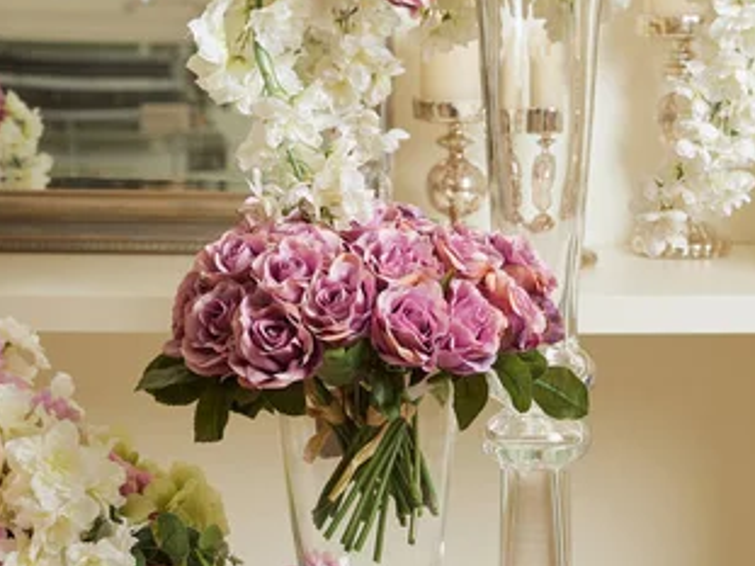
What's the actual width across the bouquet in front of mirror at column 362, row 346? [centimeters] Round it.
28 centimeters or so.

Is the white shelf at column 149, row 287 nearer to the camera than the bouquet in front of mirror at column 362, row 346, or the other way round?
The closer one is the bouquet in front of mirror.

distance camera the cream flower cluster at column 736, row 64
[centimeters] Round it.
About 192 centimeters from the camera.

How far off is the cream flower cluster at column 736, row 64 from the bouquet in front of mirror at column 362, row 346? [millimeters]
About 389 millimeters, straight-line.

